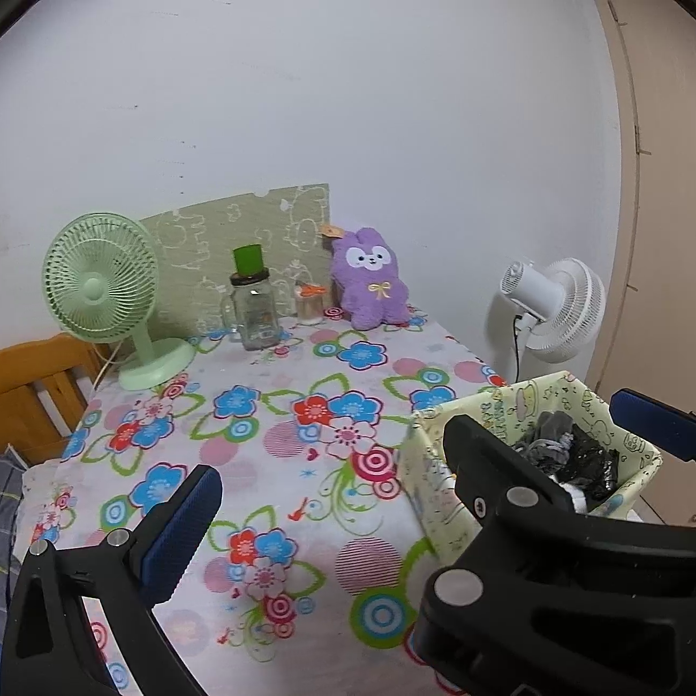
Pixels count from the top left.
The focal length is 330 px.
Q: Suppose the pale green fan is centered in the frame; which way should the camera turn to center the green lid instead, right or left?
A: right
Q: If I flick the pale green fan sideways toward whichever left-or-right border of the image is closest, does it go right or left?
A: left
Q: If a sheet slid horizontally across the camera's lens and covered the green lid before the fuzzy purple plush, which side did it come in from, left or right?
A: left
